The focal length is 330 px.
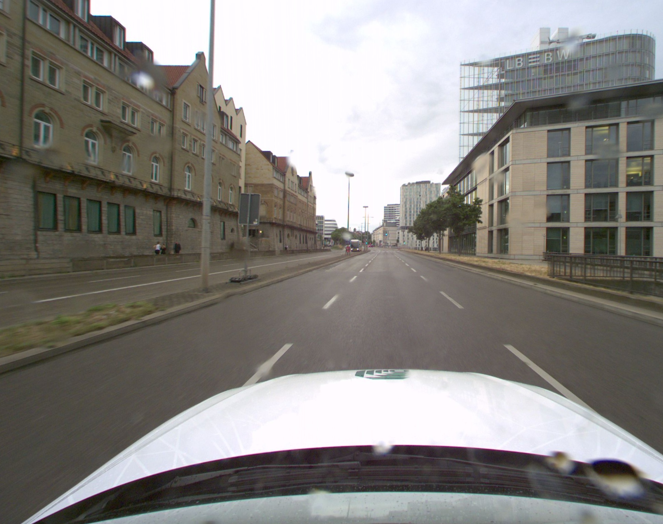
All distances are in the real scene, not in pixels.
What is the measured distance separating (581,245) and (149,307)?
1558 inches

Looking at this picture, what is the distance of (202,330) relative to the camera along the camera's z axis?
646 cm

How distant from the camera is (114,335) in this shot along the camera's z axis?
21.2 feet

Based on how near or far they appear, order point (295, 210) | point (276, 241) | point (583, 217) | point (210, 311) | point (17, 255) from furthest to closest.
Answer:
point (295, 210) > point (276, 241) > point (583, 217) > point (17, 255) > point (210, 311)

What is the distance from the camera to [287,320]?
7085mm

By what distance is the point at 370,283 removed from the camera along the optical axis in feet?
44.6

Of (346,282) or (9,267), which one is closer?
(346,282)

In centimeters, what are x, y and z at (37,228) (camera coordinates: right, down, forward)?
(-1706, -205, 2216)

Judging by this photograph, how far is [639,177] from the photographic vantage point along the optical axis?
31.5 metres

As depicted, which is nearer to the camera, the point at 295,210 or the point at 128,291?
the point at 128,291

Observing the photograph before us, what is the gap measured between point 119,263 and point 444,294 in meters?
21.2

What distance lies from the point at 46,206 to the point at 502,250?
4341cm

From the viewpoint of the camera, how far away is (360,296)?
33.6 feet

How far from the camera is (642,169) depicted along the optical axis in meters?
33.0

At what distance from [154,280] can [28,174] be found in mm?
12092

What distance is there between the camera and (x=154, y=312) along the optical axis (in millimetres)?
7804

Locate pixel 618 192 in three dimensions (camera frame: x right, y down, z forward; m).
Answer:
(30.36, -7.18, 30.66)

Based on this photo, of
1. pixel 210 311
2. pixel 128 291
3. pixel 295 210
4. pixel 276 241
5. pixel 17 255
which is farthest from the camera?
pixel 295 210

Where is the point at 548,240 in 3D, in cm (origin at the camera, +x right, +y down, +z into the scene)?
(2461, -236, 3430)

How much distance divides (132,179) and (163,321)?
26472 mm

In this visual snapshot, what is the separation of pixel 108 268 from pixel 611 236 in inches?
1996

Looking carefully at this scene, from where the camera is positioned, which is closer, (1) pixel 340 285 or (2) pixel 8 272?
(1) pixel 340 285

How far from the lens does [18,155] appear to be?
2116 cm
